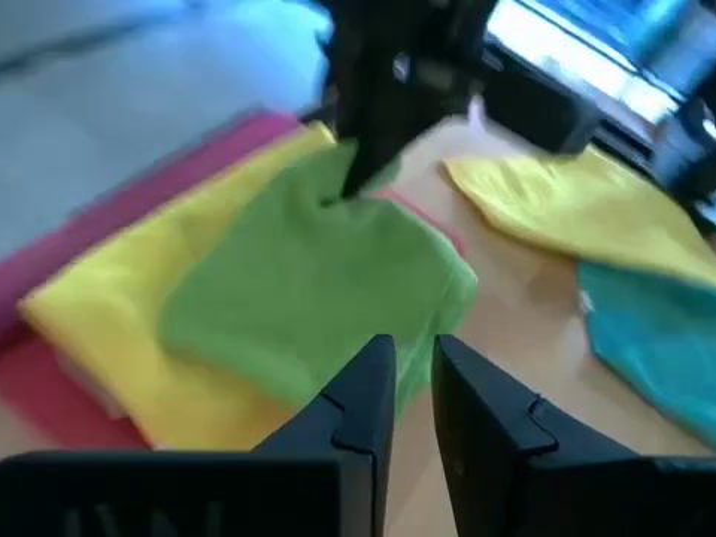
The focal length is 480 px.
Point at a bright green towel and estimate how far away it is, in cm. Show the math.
Location: (330, 270)
Endpoints: (257, 384), (406, 213)
Apparent span = √((406 - 257)² + (384 - 213)²) = 227 px
Real span ≈ 12.7 cm
Distance = focal length × real span / apparent span = 480 × 12.7 / 227 = 26.9 cm
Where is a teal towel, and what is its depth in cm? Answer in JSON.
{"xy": [669, 336], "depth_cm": 44.7}
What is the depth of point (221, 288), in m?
0.266
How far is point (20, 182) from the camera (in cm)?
128.9
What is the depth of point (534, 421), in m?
0.065
